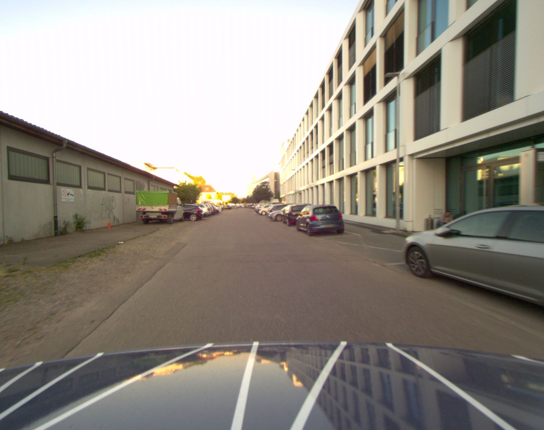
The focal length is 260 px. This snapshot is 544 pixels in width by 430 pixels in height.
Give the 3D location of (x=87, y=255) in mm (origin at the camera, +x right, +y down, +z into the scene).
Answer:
(-5092, 1111, 6843)

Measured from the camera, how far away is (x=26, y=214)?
26.8ft

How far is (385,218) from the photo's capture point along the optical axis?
47.4 ft

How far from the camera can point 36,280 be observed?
462cm

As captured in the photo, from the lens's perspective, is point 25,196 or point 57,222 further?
point 57,222

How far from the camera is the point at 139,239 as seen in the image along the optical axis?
10.4 metres

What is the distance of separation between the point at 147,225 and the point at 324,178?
16.8m

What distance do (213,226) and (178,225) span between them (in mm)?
2394

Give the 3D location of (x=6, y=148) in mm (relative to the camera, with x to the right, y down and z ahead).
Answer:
(-8160, -2030, 7427)

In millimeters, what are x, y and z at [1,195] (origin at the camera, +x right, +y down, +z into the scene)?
(-8131, -573, 7258)

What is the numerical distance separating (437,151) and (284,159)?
58.3m

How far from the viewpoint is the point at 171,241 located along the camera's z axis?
10765mm

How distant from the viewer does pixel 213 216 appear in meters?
29.6

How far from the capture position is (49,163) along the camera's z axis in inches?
365

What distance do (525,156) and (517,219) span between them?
4.35m

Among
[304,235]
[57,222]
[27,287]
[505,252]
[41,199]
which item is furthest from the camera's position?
[304,235]

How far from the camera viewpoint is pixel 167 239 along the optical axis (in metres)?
11.4

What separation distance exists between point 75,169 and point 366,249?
12635mm

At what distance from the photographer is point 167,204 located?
1588 centimetres

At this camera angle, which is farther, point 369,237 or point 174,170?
point 174,170

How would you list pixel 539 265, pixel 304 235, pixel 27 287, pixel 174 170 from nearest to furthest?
pixel 539 265 < pixel 27 287 < pixel 304 235 < pixel 174 170

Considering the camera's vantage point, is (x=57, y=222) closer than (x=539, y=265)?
No

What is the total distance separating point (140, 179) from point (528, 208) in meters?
20.9
